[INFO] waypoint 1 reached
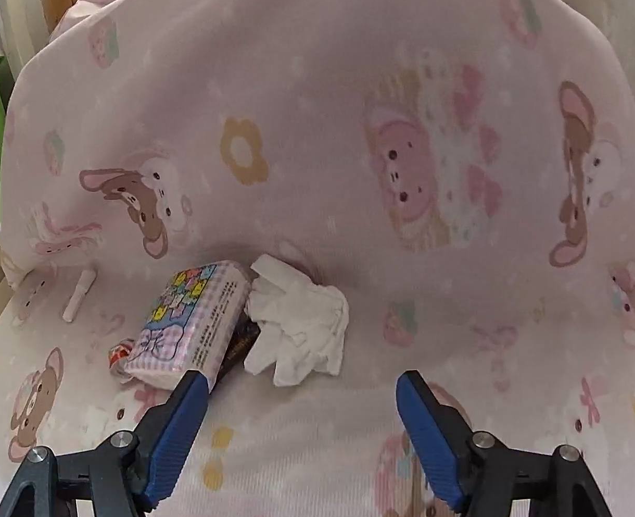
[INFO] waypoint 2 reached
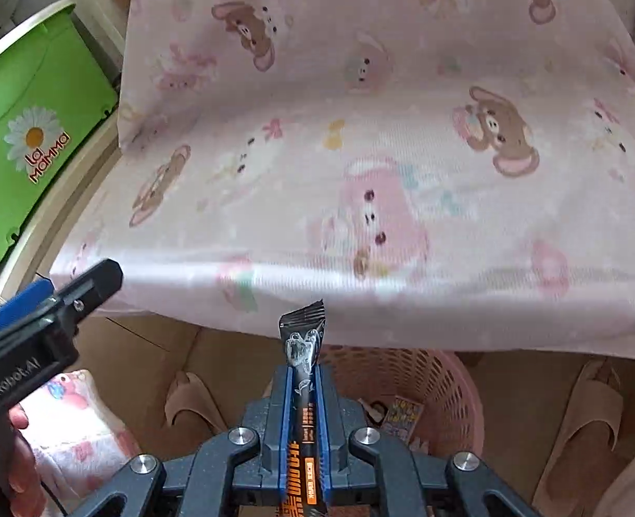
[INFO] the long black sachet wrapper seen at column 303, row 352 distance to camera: 12.0 cm.
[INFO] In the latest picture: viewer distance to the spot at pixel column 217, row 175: 22.2 cm.
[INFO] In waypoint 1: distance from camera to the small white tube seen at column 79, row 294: 21.2 cm.
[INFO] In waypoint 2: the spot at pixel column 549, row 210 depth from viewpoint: 12.3 cm.
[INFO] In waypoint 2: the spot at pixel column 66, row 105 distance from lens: 37.2 cm.
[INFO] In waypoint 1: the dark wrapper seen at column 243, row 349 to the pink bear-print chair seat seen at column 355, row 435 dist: 7.5 cm.
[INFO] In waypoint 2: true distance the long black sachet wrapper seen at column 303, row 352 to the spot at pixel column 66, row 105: 57.6 cm.
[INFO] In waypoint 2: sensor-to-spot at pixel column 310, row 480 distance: 7.6 cm.
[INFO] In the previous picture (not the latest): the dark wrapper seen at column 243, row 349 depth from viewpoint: 16.5 cm.
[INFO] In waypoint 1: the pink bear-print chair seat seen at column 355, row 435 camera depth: 13.6 cm.
